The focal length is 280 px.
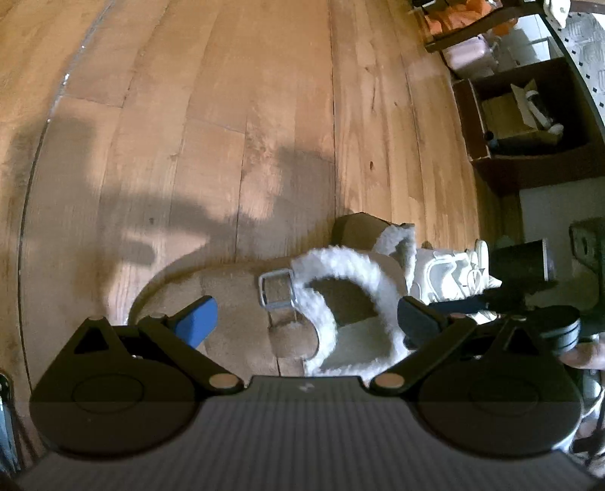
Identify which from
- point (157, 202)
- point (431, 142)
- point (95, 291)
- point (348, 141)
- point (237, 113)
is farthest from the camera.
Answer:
point (431, 142)

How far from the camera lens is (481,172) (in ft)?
2.956

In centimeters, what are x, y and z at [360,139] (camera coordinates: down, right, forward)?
(-14.8, 7.8, 40.1)

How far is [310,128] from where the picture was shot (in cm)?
33.3

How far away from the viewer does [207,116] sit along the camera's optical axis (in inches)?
9.45

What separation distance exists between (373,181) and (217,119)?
251 millimetres

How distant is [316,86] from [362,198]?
0.172 m

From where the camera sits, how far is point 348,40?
41.9 cm

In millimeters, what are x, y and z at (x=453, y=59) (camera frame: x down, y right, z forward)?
(-709, 575, 836)

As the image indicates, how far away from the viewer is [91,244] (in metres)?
0.167

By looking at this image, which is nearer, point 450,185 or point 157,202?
point 157,202

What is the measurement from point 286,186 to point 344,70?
250 mm

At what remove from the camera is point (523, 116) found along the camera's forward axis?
72.1 cm

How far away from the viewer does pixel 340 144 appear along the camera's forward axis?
0.369 m

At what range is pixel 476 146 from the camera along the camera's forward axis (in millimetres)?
821

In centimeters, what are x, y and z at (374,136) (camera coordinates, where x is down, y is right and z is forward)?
(-16.7, 10.9, 43.2)

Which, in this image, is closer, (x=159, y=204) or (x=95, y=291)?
(x=95, y=291)

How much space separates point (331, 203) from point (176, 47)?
0.845ft

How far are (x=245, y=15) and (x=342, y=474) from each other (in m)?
0.413

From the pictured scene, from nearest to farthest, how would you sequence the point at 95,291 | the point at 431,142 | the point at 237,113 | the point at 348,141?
the point at 95,291 → the point at 237,113 → the point at 348,141 → the point at 431,142

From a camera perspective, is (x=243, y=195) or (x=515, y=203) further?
(x=515, y=203)

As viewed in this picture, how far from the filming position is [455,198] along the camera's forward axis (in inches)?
27.18

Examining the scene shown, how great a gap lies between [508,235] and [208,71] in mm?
1357
